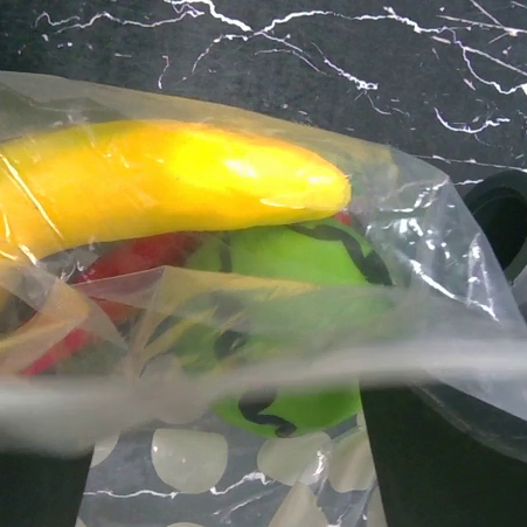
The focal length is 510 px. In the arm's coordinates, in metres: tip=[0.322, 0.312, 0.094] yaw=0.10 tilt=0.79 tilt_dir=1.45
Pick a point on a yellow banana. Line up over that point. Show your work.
Yellow banana: at (60, 189)
Spot straight below the gripper: (195, 312)
Gap right in the picture ≈ -0.048 m
Gap up in the picture ≈ 0.047 m
Picture right, in the arm's axes = (cos(yaw), sin(yaw)) = (cos(0.10), sin(0.10)) = (0.995, 0.100)
Picture up, in the arm's axes = (-sin(yaw), cos(yaw)) = (-0.100, 0.995)
Move = gap right × picture right + gap up × picture up = -0.048 × (0.995, 0.100) + 0.047 × (-0.100, 0.995) = (-0.052, 0.042) m
New position = tip + move = (0.322, 0.312) + (-0.052, 0.042) = (0.270, 0.354) m
Distance to move = √((-0.052)² + 0.042²) = 0.067 m
Lined up before moving (within 0.02 m)? 0.067 ≥ 0.02, so no
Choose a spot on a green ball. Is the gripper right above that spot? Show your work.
Green ball: at (318, 254)
Spot straight below the gripper: (195, 312)
Gap right in the picture ≈ 0.027 m
Gap up in the picture ≈ 0.028 m
Picture right, in the arm's axes = (cos(yaw), sin(yaw)) = (cos(0.10), sin(0.10)) = (0.995, 0.100)
Picture up, in the arm's axes = (-sin(yaw), cos(yaw)) = (-0.100, 0.995)
Move = gap right × picture right + gap up × picture up = 0.027 × (0.995, 0.100) + 0.028 × (-0.100, 0.995) = (0.024, 0.031) m
New position = tip + move = (0.322, 0.312) + (0.024, 0.031) = (0.346, 0.343) m
Distance to move = √(0.024² + 0.031²) = 0.039 m
Lined up (within 0.02 m)? 0.039 ≥ 0.02, so no
